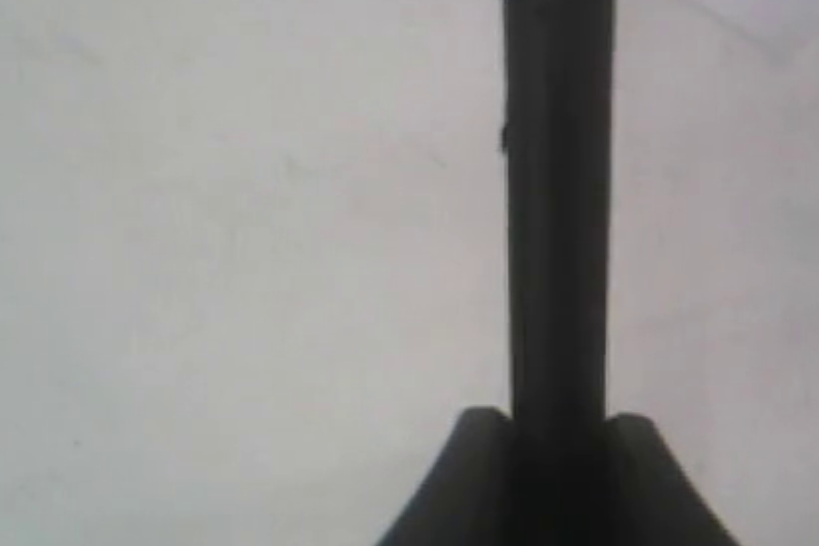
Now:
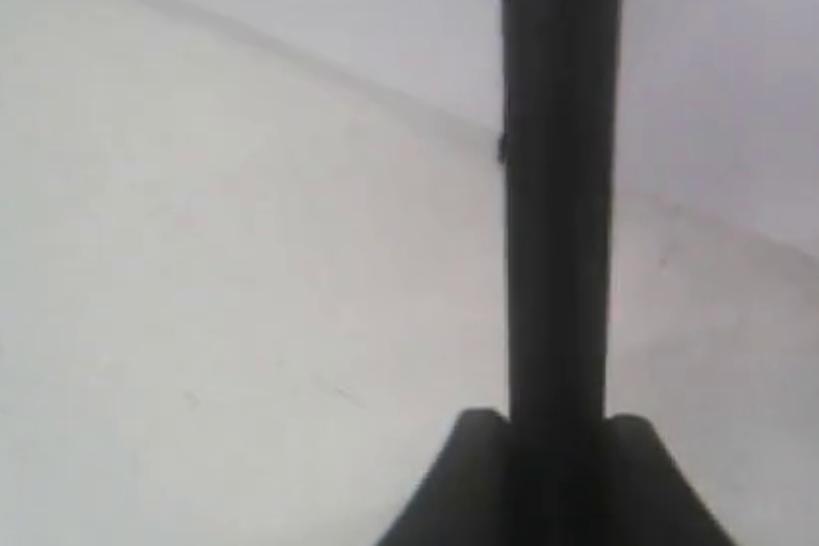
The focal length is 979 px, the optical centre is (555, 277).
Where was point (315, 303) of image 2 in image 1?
[417, 74]
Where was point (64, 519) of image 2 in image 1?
[172, 299]
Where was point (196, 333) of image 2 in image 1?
[304, 105]
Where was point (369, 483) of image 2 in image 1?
[460, 261]
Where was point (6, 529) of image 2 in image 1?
[116, 310]
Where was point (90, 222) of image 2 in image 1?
out of view
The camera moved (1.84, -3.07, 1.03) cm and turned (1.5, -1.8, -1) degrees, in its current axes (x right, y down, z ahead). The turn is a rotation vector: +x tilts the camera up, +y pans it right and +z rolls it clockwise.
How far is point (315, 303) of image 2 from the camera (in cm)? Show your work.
Match in image 1: (417, 74)
Lens distortion: small
Without the rotation = (417, 74) rotated by (-1.5, 1.8, 1) degrees = (452, 99)
Shift in y = 99 - 303 = -204 px
Pixels from centre = 99 - 277 = -178 px
Depth = (focal length * move down - pixels from centre * move ahead) / shift = (979 * (-3.07) - (-178) * 1.03) / (-204) = (-3005.53 - (-183.34)) / (-204) = -2822.19 / (-204) = 13.8 cm
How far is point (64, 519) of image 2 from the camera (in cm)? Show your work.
Match in image 1: (172, 299)
Lens distortion: small
Without the rotation = (172, 299) rotated by (-1.5, 1.8, 1) degrees = (206, 318)
Shift in y = 318 - 519 = -201 px
Pixels from centre = 318 - 277 = 41 px
Depth = (focal length * move down - pixels from centre * move ahead) / shift = (979 * (-3.07) - 41 * 1.03) / (-201) = (-3005.53 - 42.23) / (-201) = -3047.76 / (-201) = 15.2 cm
